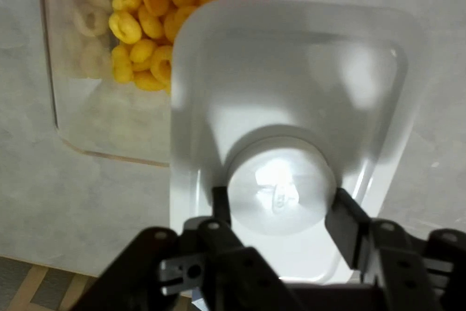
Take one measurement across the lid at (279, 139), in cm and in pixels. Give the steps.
Real size ≈ 11.4 cm
Edges: (171, 130), (402, 150)
Size in the image = √((402 - 171)² + (150 - 130)²) = 232 px
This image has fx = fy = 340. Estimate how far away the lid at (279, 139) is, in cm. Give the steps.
Depth = focal length · real size / size in the image = 340 · 11.4 / 232 = 16.7 cm
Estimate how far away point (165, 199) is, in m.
0.48
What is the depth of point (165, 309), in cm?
11.5
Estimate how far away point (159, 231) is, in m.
0.12
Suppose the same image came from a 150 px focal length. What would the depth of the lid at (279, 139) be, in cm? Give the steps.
Depth = focal length · real size / size in the image = 150 · 11.4 / 232 = 7.4 cm
